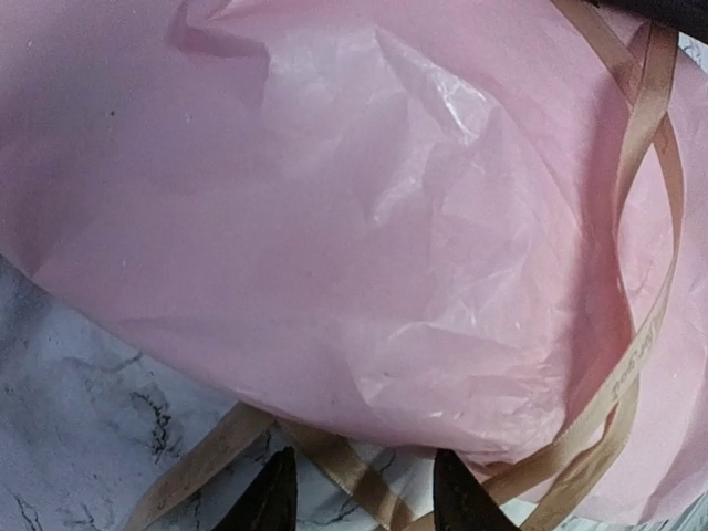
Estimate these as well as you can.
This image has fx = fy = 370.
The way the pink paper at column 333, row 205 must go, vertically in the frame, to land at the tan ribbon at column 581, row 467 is down.
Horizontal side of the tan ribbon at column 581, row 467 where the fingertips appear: left
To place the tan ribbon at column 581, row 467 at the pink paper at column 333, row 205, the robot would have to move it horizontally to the left in the image.
